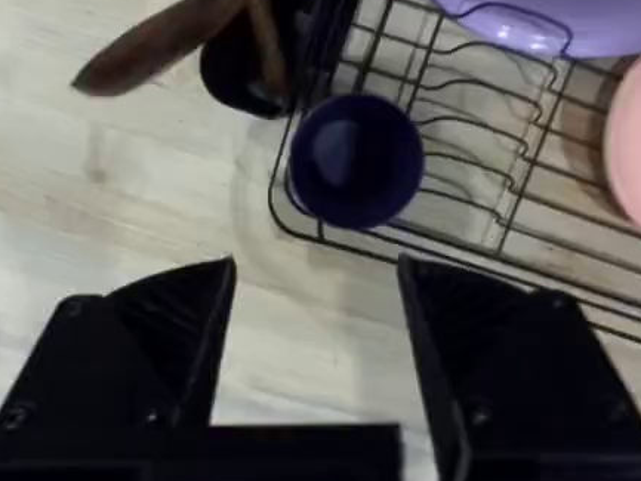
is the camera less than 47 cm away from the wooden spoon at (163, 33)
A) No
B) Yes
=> B
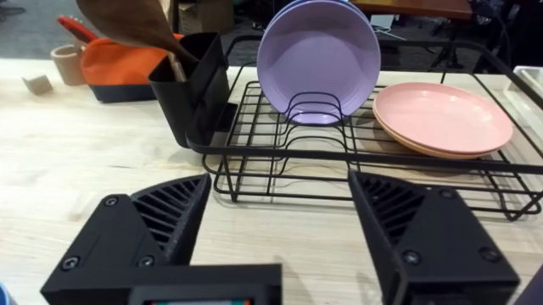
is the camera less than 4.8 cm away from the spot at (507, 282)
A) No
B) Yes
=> A
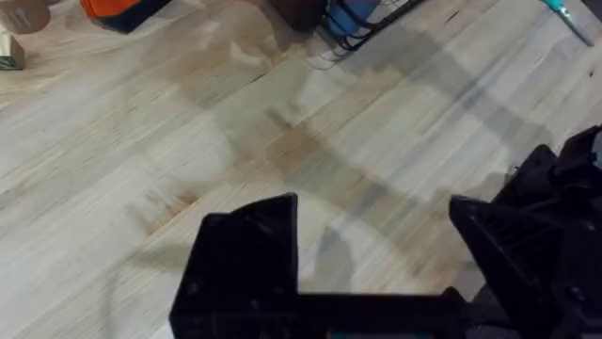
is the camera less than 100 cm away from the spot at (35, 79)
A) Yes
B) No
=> A
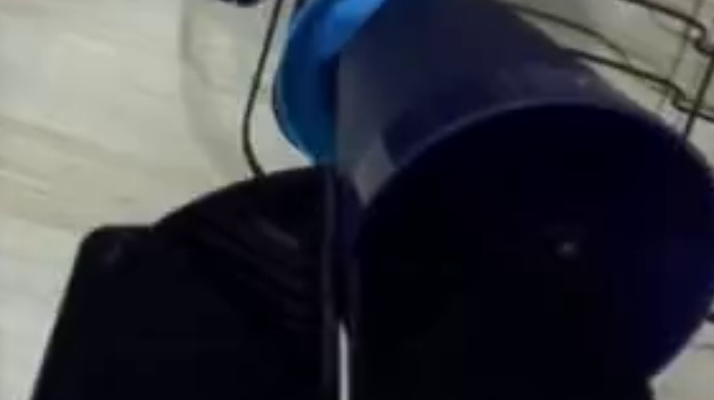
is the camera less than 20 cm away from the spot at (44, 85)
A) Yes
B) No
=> B
